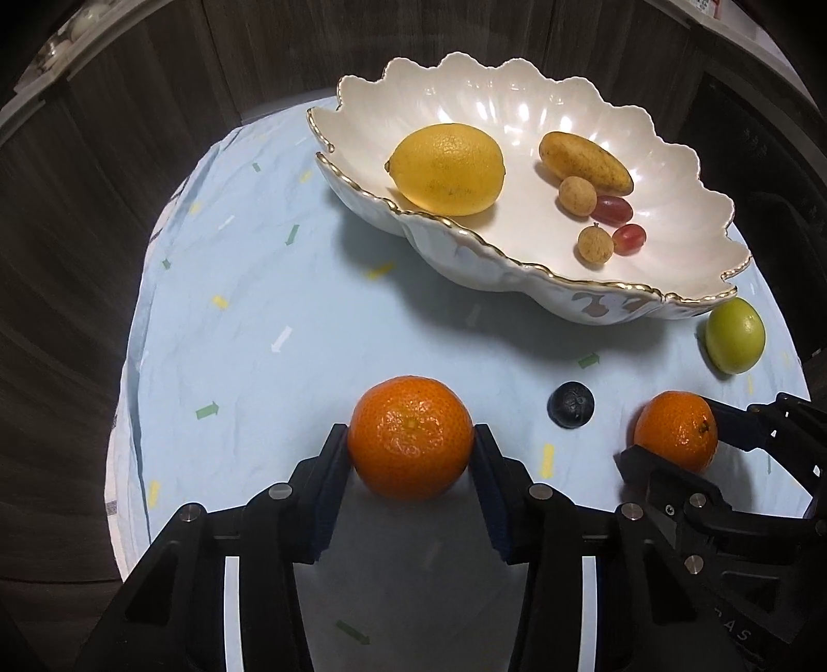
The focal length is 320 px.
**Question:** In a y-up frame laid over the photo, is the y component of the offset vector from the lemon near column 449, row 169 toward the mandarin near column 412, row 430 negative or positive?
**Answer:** negative

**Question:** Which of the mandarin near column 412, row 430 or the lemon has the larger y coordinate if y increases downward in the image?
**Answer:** the mandarin

